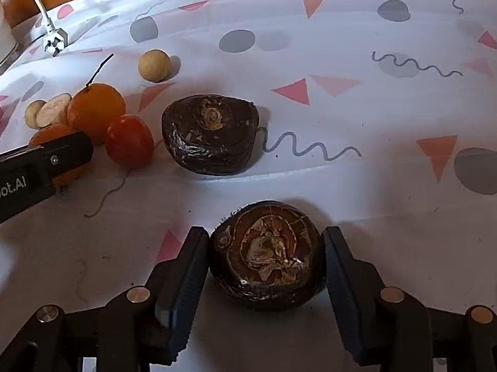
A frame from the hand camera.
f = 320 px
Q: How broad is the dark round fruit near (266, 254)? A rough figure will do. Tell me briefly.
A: 4 cm wide.
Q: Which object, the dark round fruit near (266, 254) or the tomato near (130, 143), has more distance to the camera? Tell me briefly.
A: The farther one is the tomato.
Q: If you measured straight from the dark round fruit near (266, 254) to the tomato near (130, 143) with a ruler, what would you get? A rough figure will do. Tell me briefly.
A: That's roughly 10 cm.
